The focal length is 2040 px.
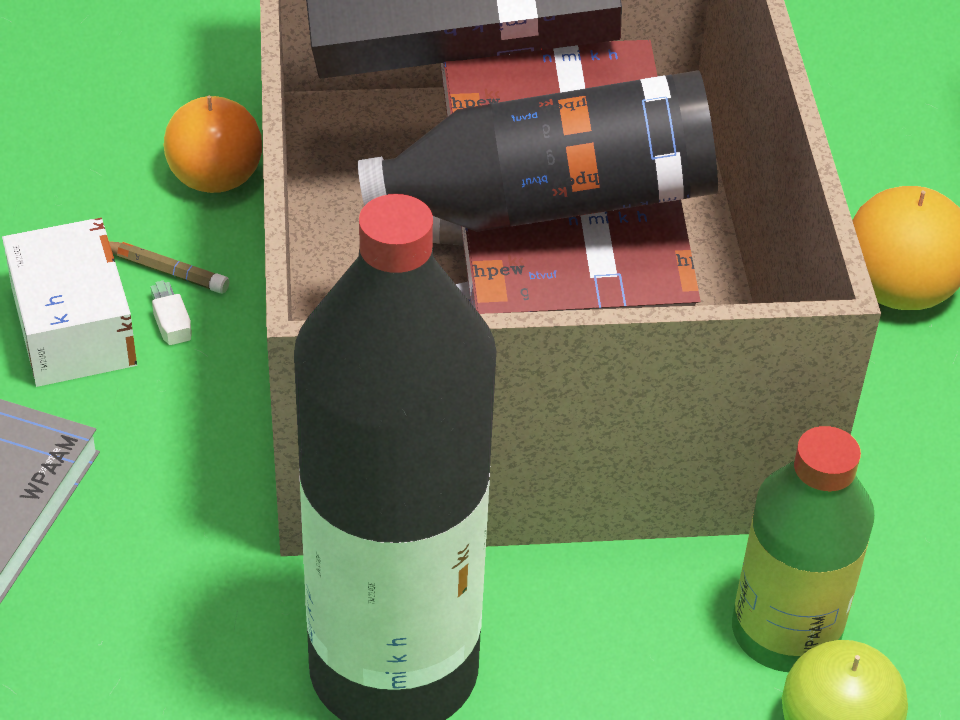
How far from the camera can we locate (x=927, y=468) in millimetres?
1159

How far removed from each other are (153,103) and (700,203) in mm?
369

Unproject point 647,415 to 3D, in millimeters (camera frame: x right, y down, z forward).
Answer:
(86, 28, 1042)

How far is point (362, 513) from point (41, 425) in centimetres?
30.2

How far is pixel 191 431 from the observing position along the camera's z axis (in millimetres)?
1160

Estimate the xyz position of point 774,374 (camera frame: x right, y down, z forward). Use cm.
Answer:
(14.8, 0.7, 102.8)

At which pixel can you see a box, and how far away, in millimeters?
(70, 301), 1165 millimeters

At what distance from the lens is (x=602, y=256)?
1138 mm

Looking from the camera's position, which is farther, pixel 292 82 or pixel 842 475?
pixel 292 82

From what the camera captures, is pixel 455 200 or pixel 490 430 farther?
pixel 455 200

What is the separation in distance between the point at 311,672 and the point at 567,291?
253mm

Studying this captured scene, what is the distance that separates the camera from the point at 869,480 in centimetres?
115.1

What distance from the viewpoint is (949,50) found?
1425 millimetres

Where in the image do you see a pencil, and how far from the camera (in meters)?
(170, 266), 1.238 meters

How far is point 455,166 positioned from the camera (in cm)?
108.8

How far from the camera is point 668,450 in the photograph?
1064 millimetres

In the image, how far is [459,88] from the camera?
1.187m

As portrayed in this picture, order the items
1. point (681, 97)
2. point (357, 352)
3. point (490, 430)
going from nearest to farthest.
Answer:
point (357, 352) < point (490, 430) < point (681, 97)

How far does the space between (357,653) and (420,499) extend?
122mm
